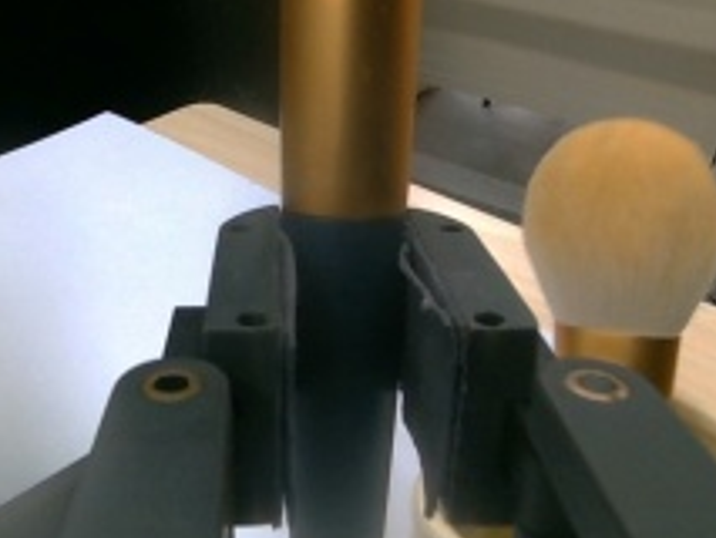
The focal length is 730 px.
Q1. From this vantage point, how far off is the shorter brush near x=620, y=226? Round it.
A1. 7 in

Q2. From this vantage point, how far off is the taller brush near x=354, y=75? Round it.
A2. 3 in

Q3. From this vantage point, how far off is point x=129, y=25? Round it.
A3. 54 in

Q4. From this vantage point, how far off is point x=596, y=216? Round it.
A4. 7 in

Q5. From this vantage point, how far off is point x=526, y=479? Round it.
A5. 3 in

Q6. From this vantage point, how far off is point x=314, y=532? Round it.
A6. 4 in

